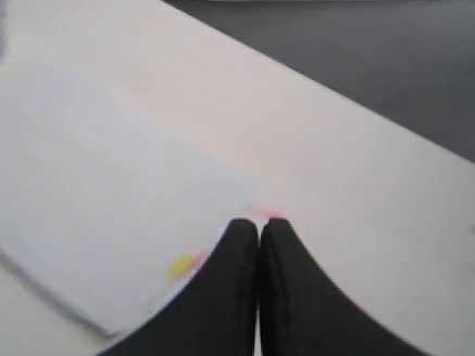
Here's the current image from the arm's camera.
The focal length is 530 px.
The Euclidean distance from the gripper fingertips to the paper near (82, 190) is 428mm.
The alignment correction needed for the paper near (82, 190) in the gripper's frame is 160mm to the left and 156mm down.
